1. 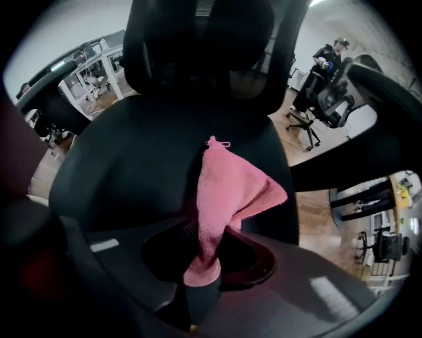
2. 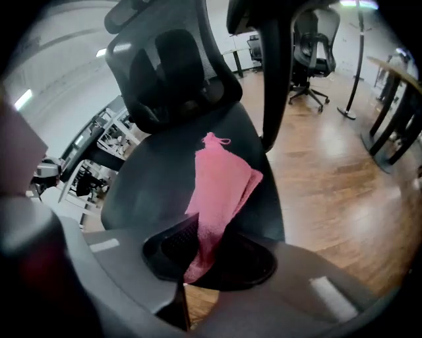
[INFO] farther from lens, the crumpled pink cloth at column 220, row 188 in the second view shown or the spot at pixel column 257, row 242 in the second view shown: The crumpled pink cloth at column 220, row 188 in the second view shown.
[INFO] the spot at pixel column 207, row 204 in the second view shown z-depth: 9.5cm.
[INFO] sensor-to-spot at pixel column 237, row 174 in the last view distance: 10.2cm.
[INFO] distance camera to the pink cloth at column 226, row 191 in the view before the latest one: 9.9cm.
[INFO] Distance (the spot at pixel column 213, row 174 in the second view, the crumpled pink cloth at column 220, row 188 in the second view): 1.6cm.
